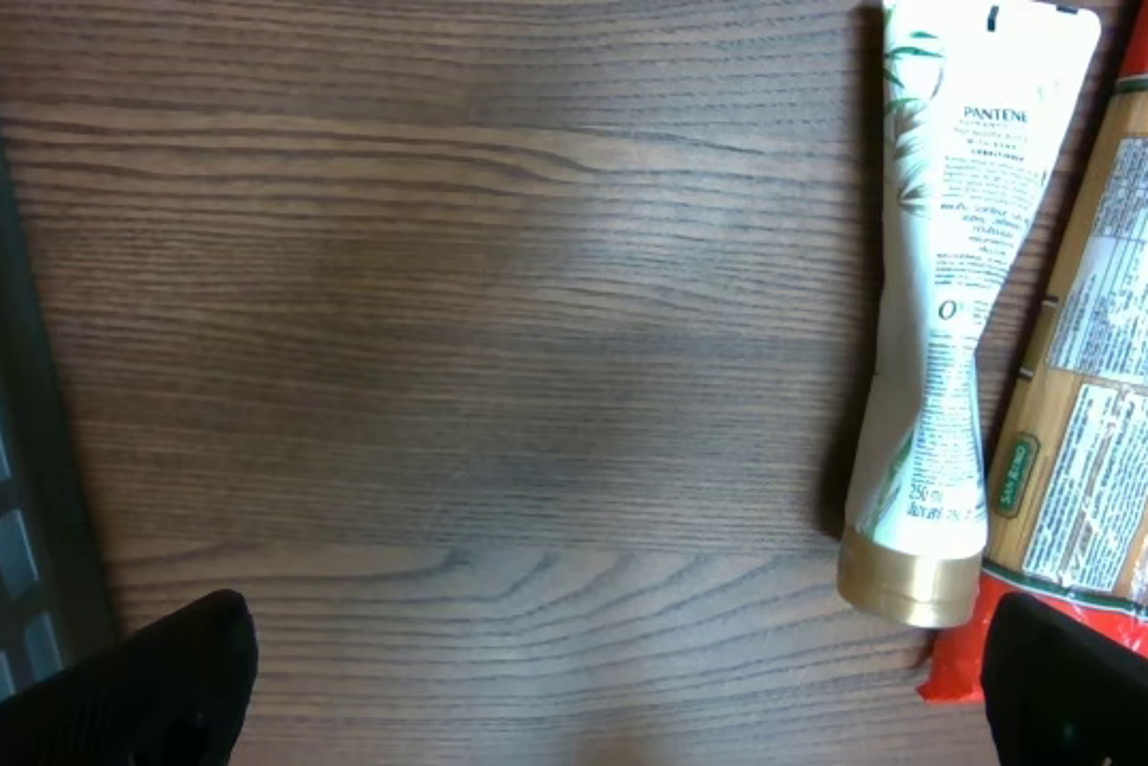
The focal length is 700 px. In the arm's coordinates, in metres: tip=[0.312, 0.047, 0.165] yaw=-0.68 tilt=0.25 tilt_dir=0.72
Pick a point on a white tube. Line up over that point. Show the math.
White tube: at (986, 60)
Going straight down, the gripper lands at: (587, 376)
Gap right in the picture ≈ 0.129 m
Gap up in the picture ≈ 0.111 m
Picture right, in the arm's axes = (cos(yaw), sin(yaw)) = (cos(-0.68), sin(-0.68)) = (0.778, -0.629)
Picture up, in the arm's axes = (-sin(yaw), cos(yaw)) = (0.629, 0.778)
Move = gap right * picture right + gap up * picture up = 0.129 * (0.778, -0.629) + 0.111 * (0.629, 0.778) = (0.170, 0.005) m
Target = tip + move = (0.312, 0.047) + (0.170, 0.005) = (0.482, 0.052) m
Length of the move = sqrt(0.170^2 + 0.005^2) = 0.170 m
Lined up before moving (within 0.02 m)? 0.170 >= 0.02, so no
